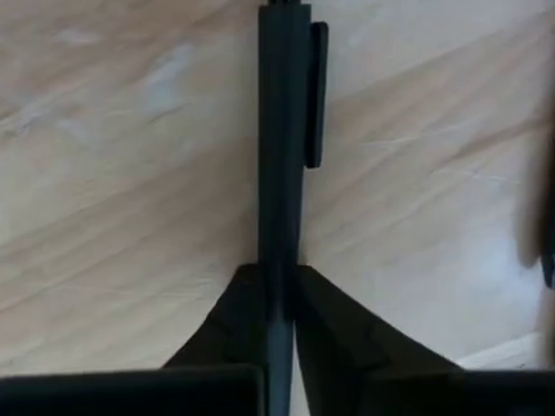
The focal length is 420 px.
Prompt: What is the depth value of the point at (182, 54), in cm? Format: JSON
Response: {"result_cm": 7.6}

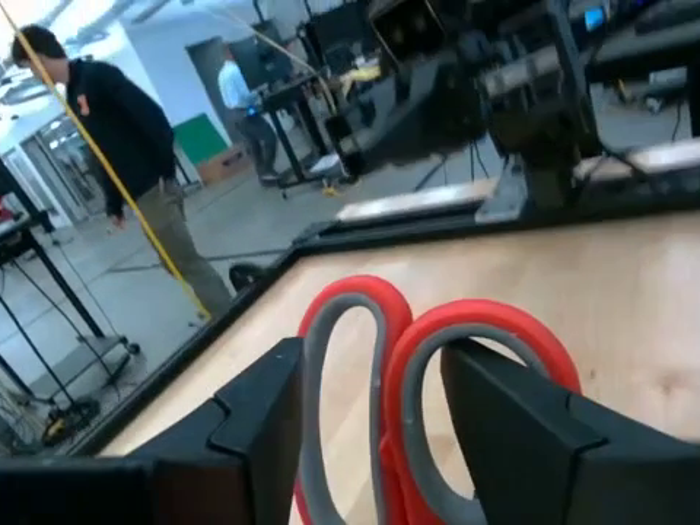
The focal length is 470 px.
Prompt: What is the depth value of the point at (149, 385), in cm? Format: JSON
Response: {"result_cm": 51.9}

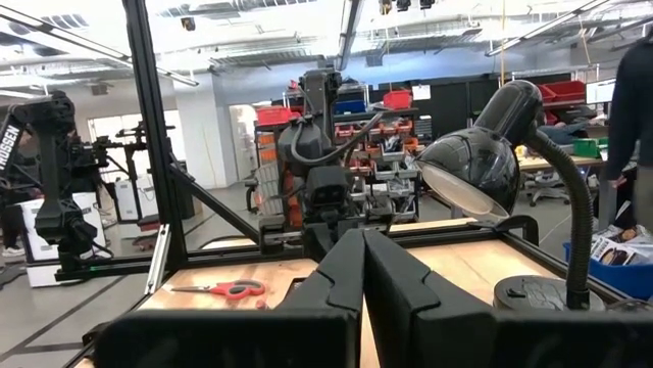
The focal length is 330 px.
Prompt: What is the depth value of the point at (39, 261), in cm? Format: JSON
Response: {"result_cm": 262.6}

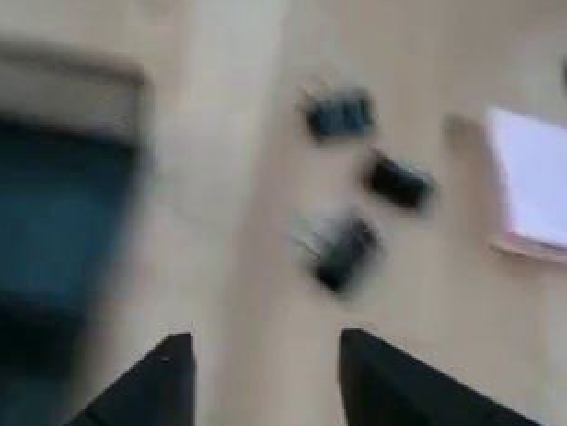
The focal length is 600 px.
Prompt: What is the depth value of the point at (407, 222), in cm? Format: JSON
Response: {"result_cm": 28.2}

